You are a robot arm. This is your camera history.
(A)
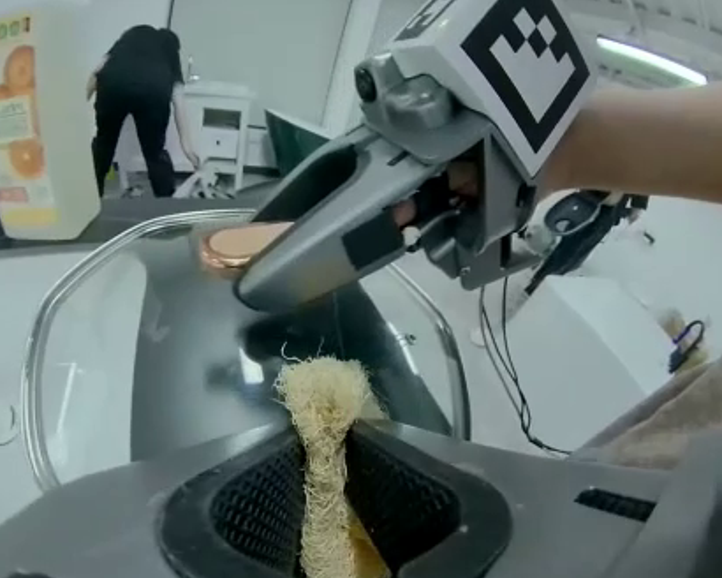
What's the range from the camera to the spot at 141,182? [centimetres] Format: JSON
{"result_cm": 155.5}

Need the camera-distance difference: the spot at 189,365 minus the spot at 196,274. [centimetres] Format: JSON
{"result_cm": -5.4}

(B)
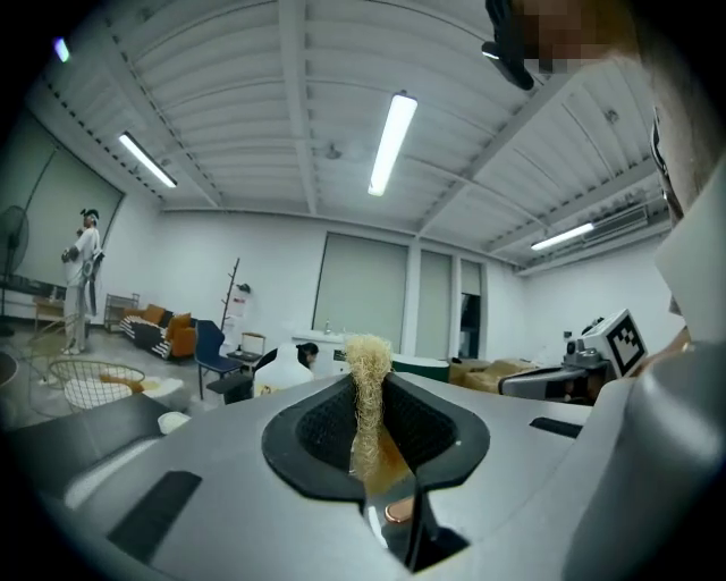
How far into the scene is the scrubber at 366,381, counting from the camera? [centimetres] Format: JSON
{"result_cm": 8.4}

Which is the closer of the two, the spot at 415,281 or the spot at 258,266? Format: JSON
{"result": "spot at 258,266"}

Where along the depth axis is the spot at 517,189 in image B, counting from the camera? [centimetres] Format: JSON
{"result_cm": 174.9}

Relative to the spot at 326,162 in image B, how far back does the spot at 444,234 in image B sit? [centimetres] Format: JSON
{"result_cm": 128.7}

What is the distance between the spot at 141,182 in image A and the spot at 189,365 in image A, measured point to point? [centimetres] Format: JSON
{"result_cm": 227.2}

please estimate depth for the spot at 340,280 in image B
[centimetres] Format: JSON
{"result_cm": 298.3}

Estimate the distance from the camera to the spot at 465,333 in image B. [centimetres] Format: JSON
{"result_cm": 341.8}

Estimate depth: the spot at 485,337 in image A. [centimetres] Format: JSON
{"result_cm": 157.4}

